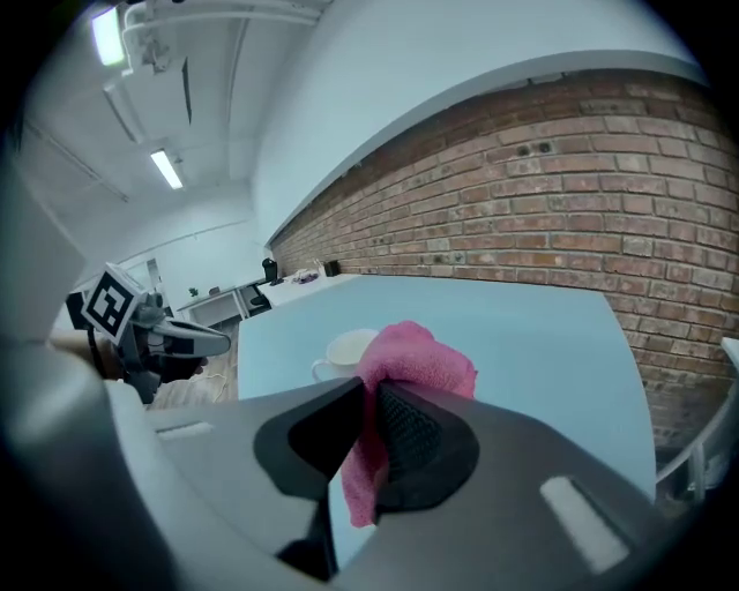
Let me know the depth of the spot at pixel x=278, y=247. Use centimeters. Digits only. 286.6
How far does the spot at pixel x=452, y=272 lie from the point of view of this shot? Use centimeters. Digits only. 68.9
What is the distance between the camera and the spot at pixel x=266, y=237? Use centimeters. Digits only. 275.5
Is the spot at pixel x=495, y=216 more in the foreground than the spot at pixel x=278, y=398? no
How far back from the lens is the spot at pixel x=454, y=336? Use centimeters. Digits only. 34.5
distance from camera to the spot at pixel x=515, y=225? Use centimeters. Digits only. 45.0
